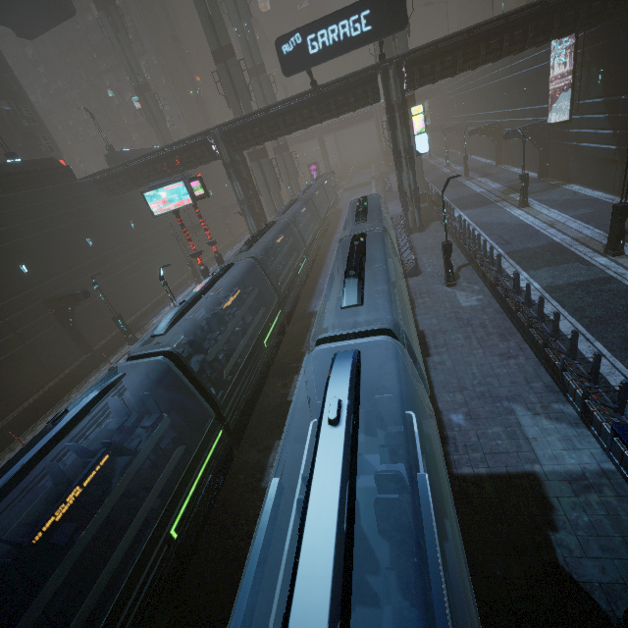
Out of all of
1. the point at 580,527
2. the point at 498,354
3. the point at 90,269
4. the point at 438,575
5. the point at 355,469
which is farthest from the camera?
the point at 90,269

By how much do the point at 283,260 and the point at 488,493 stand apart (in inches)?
809

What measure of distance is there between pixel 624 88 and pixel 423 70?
12.1m

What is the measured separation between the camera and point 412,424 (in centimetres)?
819

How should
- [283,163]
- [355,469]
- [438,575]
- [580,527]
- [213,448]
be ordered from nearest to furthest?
[438,575], [355,469], [580,527], [213,448], [283,163]

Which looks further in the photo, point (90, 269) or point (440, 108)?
point (440, 108)

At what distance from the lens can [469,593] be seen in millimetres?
6539

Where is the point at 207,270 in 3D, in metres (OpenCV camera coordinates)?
(-7.29, -2.99, 21.50)

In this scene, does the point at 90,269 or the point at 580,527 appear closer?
the point at 580,527

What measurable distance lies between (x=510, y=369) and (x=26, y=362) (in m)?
28.1

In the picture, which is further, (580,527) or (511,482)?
(511,482)

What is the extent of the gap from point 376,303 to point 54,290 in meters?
25.3

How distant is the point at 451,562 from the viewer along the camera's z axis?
208 inches

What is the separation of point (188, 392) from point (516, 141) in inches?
1648

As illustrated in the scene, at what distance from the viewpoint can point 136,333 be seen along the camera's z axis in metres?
25.5

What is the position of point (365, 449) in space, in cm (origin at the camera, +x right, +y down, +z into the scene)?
(107, 281, 650)

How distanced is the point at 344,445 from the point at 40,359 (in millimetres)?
26282

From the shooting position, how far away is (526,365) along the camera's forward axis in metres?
11.2

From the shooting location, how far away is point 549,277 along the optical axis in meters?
15.5

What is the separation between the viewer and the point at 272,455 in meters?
12.4

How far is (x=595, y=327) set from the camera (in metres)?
11.8

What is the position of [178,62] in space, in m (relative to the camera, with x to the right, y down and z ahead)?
(-27.10, -50.20, 62.62)

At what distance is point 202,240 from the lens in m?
43.1
